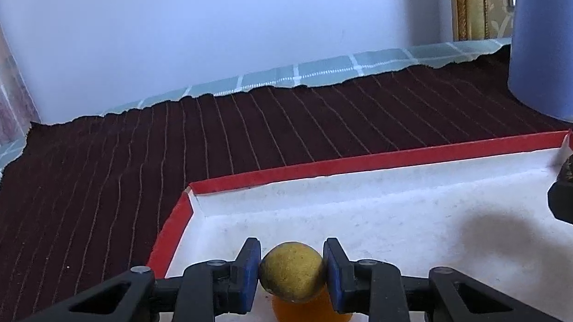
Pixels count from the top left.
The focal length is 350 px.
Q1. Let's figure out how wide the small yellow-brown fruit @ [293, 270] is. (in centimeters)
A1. 2.6 centimeters

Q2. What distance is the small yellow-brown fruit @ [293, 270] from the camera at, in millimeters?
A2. 128 millimeters

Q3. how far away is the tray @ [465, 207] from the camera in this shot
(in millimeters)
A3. 225 millimeters

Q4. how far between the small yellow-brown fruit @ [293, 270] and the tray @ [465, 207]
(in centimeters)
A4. 15.8 centimeters

